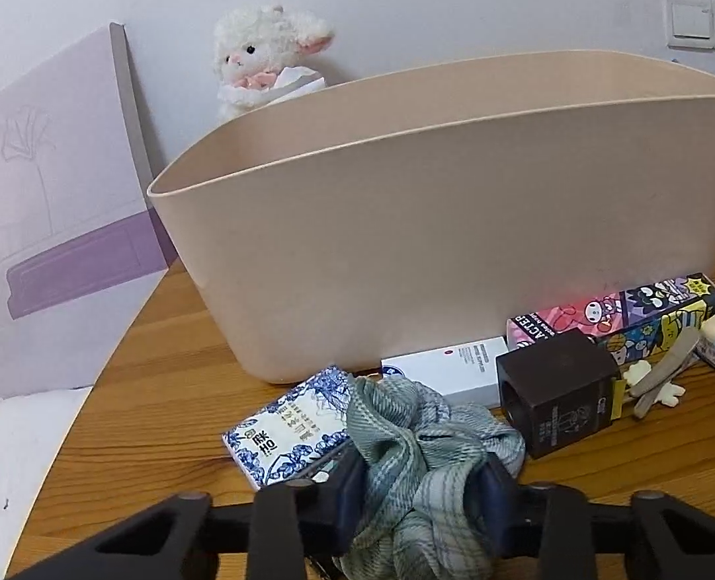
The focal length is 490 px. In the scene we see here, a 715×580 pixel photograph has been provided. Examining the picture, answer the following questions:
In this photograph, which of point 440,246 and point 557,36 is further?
point 557,36

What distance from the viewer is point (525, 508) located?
3.67 inches

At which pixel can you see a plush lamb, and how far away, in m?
(266, 58), 0.543 m

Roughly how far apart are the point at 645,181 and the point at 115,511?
0.29m

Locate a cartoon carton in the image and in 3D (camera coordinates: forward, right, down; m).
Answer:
(620, 308), at (0.203, 0.119, 0.007)

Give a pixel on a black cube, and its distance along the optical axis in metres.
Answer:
(561,389), 0.166 metres

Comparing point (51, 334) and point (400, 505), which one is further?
point (51, 334)

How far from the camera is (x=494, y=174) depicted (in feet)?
0.58

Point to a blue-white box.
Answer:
(289,429)

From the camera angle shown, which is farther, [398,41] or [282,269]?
[398,41]

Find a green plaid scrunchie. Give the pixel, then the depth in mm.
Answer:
(422, 454), 136 mm

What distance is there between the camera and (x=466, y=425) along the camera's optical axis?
0.478 ft

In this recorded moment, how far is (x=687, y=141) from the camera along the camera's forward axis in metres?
0.17

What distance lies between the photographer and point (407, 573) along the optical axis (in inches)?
4.75

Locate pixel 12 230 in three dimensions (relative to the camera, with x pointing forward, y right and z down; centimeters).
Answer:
(68.9, -59.2, -11.8)

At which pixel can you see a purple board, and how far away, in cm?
[12, 230], 68.9 cm

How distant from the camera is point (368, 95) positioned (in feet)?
1.15

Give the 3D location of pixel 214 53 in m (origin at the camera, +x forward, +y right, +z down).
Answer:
(0.555, -0.186, -0.300)

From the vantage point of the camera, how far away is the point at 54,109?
0.62 m

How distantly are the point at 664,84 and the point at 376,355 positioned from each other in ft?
0.81

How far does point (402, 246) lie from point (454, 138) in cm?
4.9

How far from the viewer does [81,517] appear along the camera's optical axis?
21.2 centimetres

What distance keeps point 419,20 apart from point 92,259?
59.0 cm
